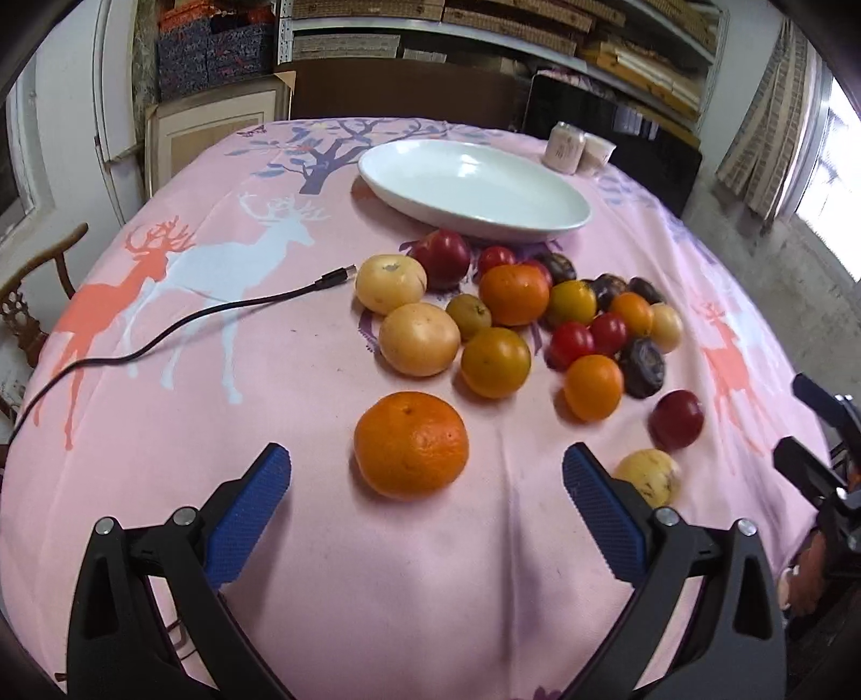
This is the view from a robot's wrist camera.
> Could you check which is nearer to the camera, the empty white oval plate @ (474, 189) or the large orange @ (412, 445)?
the large orange
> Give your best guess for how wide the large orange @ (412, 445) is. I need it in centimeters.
4.5 centimeters
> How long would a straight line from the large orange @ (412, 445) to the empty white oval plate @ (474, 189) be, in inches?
13.0 inches
